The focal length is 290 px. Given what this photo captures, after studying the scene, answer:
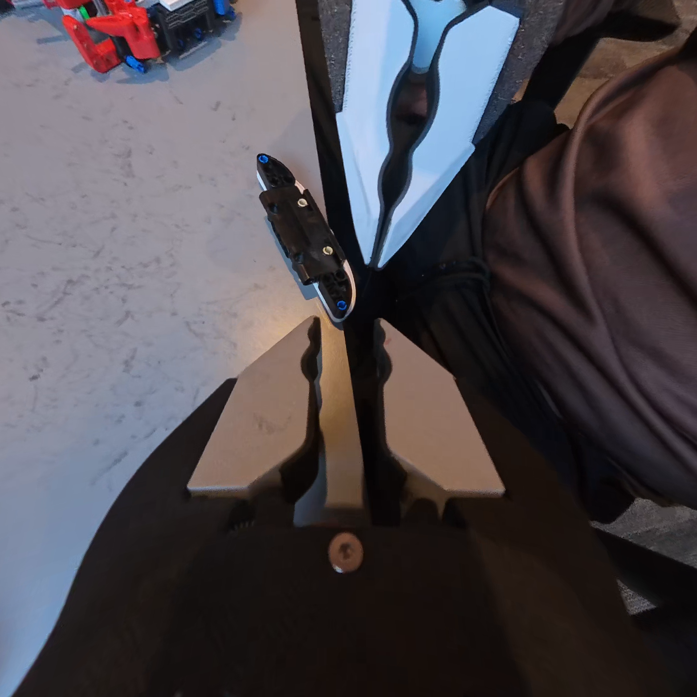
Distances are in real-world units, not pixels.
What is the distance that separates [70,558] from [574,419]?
0.300 meters

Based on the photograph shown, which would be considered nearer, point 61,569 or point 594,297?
point 61,569

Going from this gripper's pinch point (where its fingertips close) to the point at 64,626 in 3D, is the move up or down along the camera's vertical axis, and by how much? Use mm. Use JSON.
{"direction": "down", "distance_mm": 58}

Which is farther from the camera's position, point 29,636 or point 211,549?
point 29,636

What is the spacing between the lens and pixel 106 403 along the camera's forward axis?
13.5 cm

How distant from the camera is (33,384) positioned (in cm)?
13.3

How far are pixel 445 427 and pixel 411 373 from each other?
0.075 feet

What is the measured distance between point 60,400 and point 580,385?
29.8 centimetres

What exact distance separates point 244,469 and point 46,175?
0.209 m

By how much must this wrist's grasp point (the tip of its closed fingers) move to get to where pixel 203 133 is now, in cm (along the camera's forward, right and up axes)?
(2.8, -8.9, 11.7)

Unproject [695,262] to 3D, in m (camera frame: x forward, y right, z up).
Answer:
(0.149, 0.177, 0.044)

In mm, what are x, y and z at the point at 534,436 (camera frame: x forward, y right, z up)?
(225, 143, -67)

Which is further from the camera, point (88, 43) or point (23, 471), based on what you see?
point (88, 43)

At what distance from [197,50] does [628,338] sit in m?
0.331

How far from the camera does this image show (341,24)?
0.112 meters

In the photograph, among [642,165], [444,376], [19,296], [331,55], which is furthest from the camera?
[642,165]

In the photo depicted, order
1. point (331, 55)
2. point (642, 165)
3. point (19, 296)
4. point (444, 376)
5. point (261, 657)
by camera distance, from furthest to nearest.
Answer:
1. point (642, 165)
2. point (19, 296)
3. point (331, 55)
4. point (444, 376)
5. point (261, 657)

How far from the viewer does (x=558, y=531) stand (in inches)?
2.21

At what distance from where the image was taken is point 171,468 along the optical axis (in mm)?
67

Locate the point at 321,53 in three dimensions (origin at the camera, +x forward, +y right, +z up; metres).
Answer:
(0.215, -0.020, 0.217)

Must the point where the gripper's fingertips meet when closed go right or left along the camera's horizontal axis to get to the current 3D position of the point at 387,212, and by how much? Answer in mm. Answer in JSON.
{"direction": "right", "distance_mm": 19}

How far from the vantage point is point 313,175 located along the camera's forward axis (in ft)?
0.597

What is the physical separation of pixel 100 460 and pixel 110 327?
0.062 m

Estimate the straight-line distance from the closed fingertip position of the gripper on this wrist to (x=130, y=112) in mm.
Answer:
186

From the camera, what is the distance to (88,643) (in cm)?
4.3

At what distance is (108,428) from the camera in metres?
0.133

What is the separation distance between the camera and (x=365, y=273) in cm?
17.2
